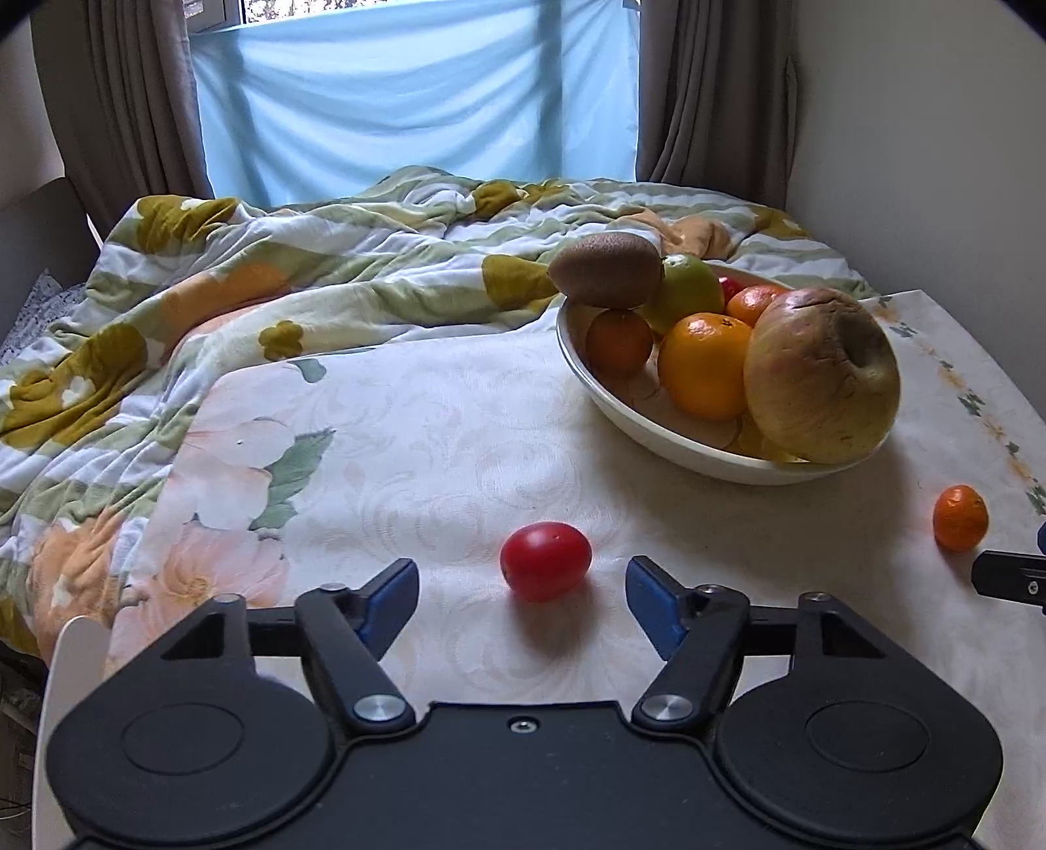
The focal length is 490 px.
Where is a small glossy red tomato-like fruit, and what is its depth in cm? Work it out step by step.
Position in the image: (546, 559)
Edges: (504, 578), (587, 540)
Apparent size = √((587 - 504)² + (578 - 540)²) = 91 px
Physical size ≈ 3.3 cm
Distance from the camera = focal length × physical size / apparent size = 490 × 3.3 / 91 = 17.8 cm
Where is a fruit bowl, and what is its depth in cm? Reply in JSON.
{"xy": [644, 420], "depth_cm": 19.6}
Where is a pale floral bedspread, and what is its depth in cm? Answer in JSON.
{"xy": [197, 290], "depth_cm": 62.7}
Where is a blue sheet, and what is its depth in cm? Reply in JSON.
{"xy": [314, 107], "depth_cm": 101.5}
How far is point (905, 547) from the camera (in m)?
0.183
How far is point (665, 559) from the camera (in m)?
0.189
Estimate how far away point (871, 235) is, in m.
0.829
